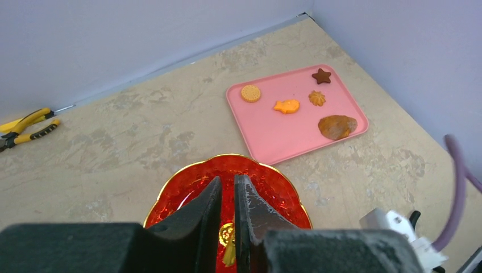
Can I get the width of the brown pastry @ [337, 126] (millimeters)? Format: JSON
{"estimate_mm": 61}

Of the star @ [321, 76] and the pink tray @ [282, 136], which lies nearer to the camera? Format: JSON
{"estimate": "pink tray"}

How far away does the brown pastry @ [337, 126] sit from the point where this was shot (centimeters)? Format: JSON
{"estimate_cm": 57.4}

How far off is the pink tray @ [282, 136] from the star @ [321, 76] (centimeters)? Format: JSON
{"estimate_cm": 21.5}

